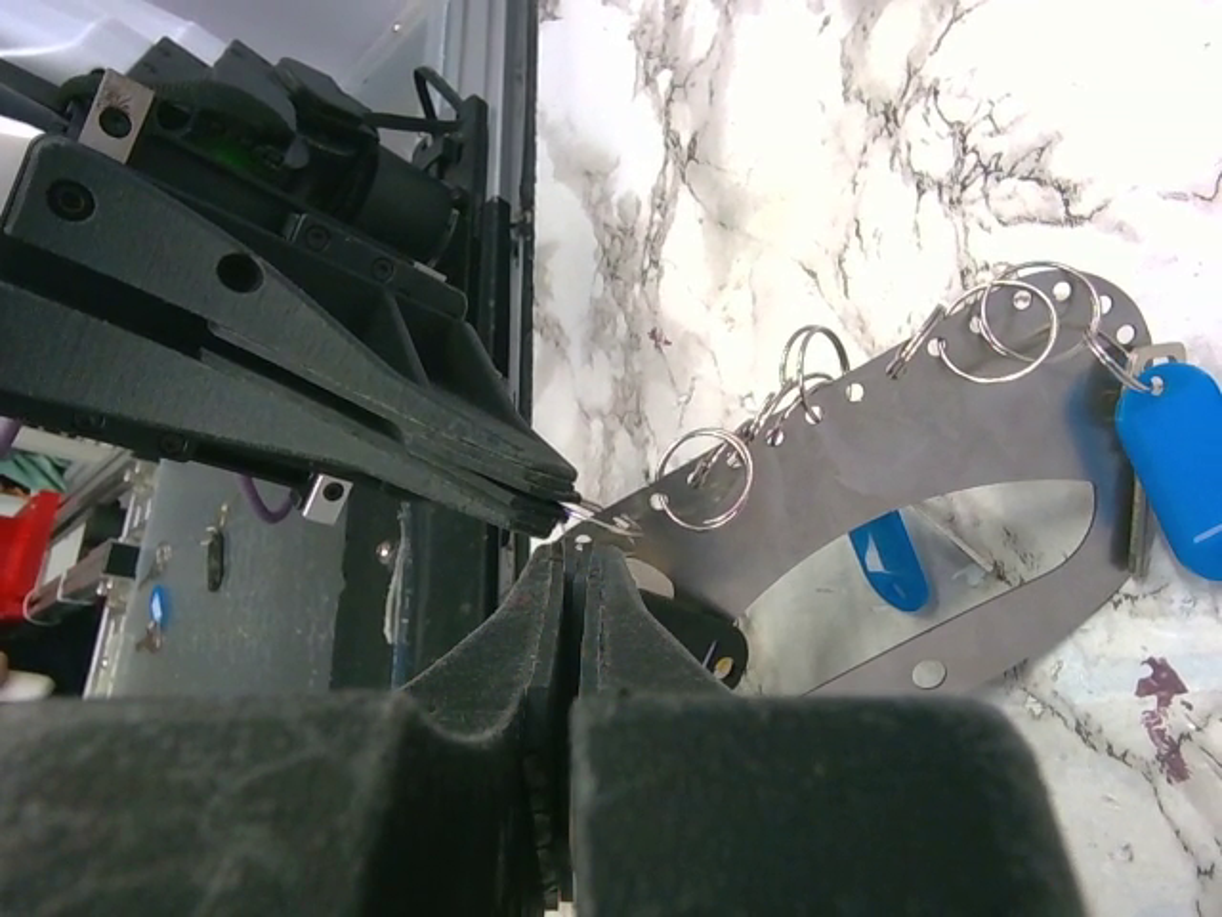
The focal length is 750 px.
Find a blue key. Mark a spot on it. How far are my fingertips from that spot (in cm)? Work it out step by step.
Where the fingertips would meet: pixel (587, 562), depth ≈ 14.9 cm
Blue key: pixel (1169, 430), depth ≈ 15.5 cm
Ahead = object depth - fingertip depth = 15.5 - 14.9 = 0.6 cm
Right of the fingertips ≈ 12.2 cm
Down from the fingertips ≈ -2.6 cm
Straight-line distance = √(ahead² + right² + down²) = √(0.6² + 12.2² + (-2.6)²) = 12.5 cm
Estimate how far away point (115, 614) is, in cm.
70.4
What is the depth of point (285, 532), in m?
0.49
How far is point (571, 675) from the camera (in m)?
0.08
